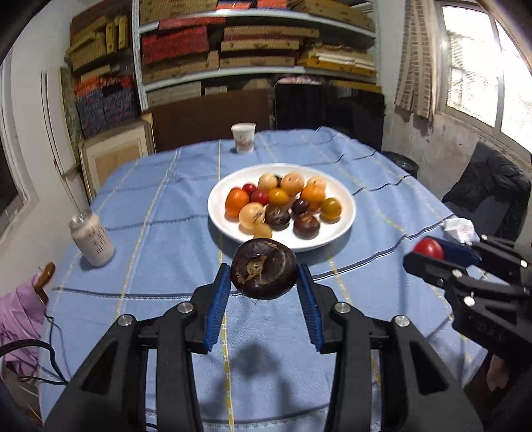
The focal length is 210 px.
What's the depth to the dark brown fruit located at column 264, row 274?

0.109 m or so.

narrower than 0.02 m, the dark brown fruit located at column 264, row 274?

no

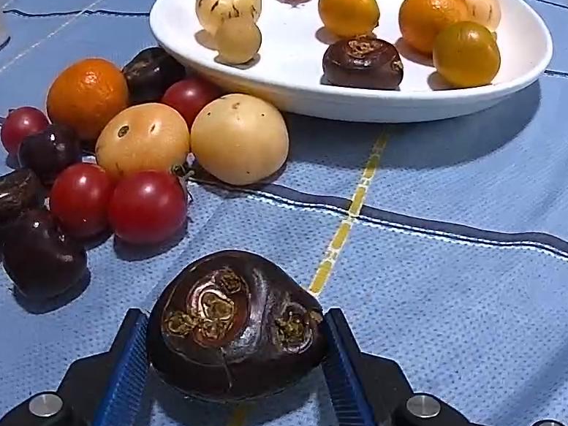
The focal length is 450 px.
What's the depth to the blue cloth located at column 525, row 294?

0.137 m or so.

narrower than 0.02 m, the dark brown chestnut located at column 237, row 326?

no

